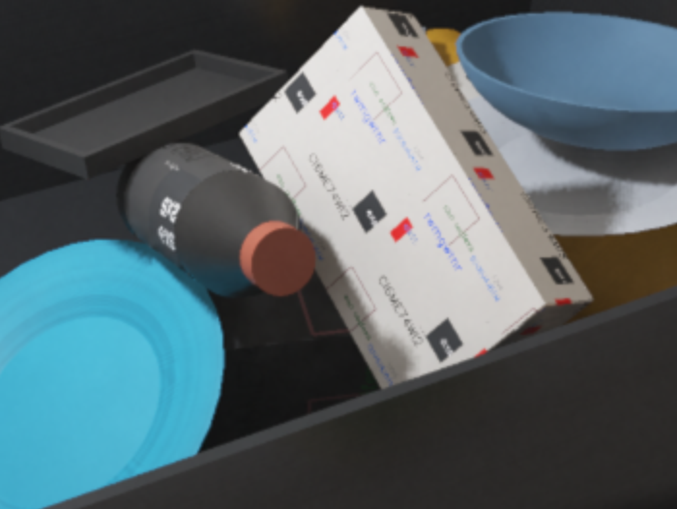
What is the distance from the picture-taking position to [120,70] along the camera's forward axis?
0.964 metres

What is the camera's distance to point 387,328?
0.717 meters

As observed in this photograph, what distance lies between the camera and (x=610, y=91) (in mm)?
916

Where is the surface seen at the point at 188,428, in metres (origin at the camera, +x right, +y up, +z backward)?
(-0.071, -0.082, -0.742)

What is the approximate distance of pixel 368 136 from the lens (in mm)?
721

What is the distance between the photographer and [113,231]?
962 mm

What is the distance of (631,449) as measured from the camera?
2.447ft

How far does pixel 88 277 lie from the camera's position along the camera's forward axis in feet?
2.696

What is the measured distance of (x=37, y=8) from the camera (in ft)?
2.976
